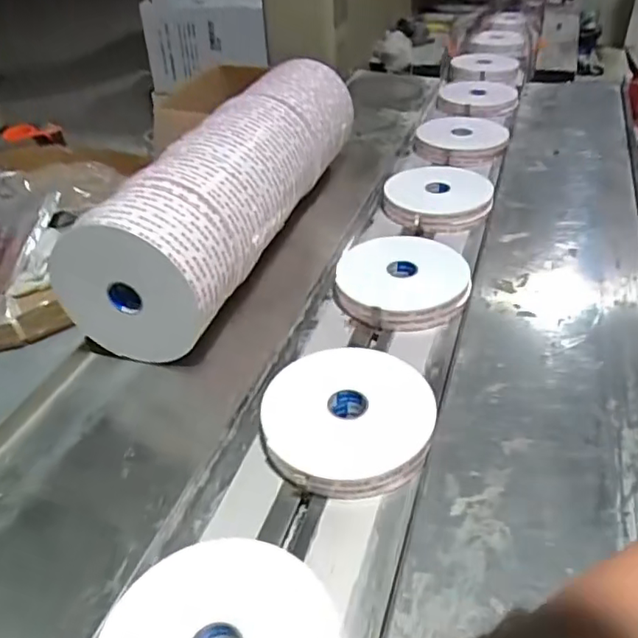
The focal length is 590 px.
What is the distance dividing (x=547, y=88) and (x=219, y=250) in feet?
3.343

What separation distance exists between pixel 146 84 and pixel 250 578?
2.617 meters

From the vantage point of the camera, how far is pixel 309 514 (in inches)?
21.99

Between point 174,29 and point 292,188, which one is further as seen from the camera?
point 174,29

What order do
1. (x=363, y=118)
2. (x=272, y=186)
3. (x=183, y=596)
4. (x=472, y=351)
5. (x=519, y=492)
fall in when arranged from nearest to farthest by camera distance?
(x=183, y=596) → (x=519, y=492) → (x=472, y=351) → (x=272, y=186) → (x=363, y=118)

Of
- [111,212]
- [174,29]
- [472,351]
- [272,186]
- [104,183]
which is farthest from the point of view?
[174,29]

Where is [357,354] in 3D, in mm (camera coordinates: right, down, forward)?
(42, 39, 636)

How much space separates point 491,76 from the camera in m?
1.343

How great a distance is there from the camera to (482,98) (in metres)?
1.237

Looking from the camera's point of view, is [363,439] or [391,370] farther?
[391,370]

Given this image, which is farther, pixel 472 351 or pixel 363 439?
pixel 472 351

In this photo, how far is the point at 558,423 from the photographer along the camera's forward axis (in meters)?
0.568

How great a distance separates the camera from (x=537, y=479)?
1.704 feet

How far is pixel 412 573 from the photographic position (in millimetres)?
455

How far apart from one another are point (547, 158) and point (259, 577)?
0.879 metres

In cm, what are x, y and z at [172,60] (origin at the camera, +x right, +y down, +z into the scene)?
(-55.9, -98.1, 222.5)

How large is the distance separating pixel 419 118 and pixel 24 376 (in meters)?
0.895

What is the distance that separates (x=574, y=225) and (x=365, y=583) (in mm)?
623

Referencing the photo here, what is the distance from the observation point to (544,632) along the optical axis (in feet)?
0.876

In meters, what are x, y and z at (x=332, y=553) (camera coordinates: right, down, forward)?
(0.012, 0.199, 0.495)

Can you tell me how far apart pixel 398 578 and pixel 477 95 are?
106.8 centimetres

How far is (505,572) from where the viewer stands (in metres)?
0.452

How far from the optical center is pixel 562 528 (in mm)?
482
